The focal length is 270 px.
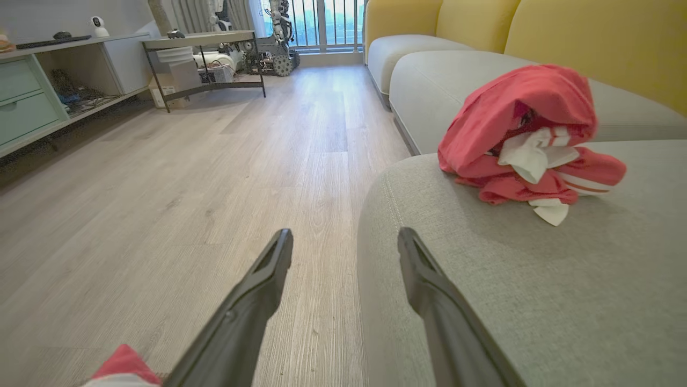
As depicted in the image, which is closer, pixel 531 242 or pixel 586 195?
pixel 531 242

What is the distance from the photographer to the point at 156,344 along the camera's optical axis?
55.5 cm

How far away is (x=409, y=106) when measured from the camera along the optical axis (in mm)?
1145

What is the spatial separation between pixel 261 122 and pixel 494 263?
5.448ft

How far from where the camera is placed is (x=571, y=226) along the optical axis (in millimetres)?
261

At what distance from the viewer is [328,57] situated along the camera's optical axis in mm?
3333

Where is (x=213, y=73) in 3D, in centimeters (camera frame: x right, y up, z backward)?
(-120.3, 111.9, -247.7)

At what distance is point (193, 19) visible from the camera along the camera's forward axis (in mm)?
2904

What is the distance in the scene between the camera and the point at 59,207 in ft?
3.299

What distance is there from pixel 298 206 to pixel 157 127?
4.527 ft

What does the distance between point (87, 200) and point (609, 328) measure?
1.466m

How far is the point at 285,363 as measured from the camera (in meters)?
0.517

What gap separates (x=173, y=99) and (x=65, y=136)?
0.703 metres

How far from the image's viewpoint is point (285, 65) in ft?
9.609

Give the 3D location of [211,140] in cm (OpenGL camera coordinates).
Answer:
(-72.3, 29.7, -147.9)

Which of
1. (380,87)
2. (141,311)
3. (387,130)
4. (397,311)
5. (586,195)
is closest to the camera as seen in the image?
(397,311)

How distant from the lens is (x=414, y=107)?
3.533 feet

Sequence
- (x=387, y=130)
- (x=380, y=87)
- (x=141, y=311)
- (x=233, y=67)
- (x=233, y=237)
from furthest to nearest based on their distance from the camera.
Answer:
1. (x=233, y=67)
2. (x=380, y=87)
3. (x=387, y=130)
4. (x=233, y=237)
5. (x=141, y=311)

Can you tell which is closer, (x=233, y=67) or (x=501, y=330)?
(x=501, y=330)

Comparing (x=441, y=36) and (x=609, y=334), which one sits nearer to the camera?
(x=609, y=334)

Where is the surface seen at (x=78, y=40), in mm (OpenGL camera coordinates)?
(-1599, 936, -1547)

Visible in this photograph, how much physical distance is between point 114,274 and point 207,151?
77.5 cm

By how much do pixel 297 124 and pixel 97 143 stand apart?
119.0 centimetres
